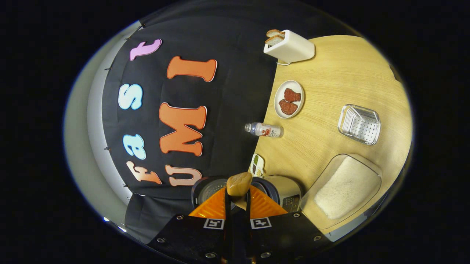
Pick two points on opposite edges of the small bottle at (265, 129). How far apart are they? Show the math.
Real span: about 18.9 cm
Edges: (244, 127), (283, 132)
Span in pixels = sqrt((283 - 244)^2 + (132 - 127)^2) = 39 px
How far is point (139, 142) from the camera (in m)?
0.639
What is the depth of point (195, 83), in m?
0.596
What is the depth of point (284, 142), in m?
0.558
